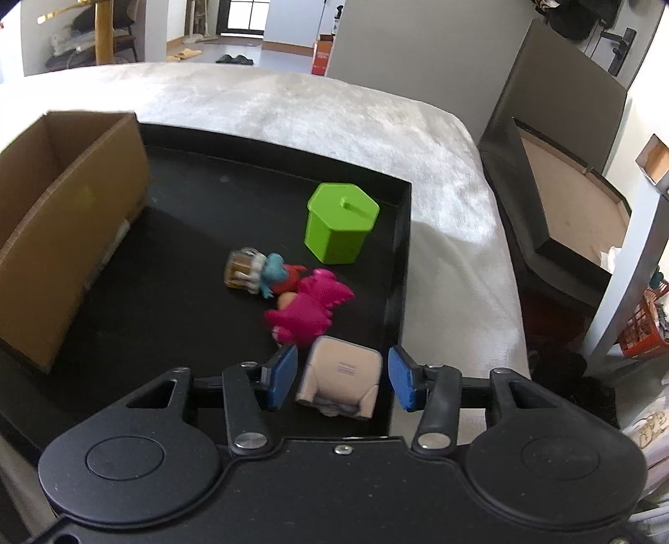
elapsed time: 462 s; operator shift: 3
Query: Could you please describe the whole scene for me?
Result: A black tray sits on a table covered with a pale, soft-looking cloth, and it holds a cardboard box, a green lidded container and a few small colourful toy-like items. A black gripper with blue-tipped fingers reaches in from the bottom of the picture. Behind the table there are a dark chair, grey panels and a doorway.
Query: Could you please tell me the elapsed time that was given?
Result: 462 s
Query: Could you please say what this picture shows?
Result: It shows a black gripper over a dark tray of small colourful objects on a cloth-covered table.
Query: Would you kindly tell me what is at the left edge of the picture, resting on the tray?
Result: It is an open brown cardboard box.
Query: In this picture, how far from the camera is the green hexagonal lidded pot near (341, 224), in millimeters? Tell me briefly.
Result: 231 mm.
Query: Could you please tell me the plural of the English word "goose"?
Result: Geese
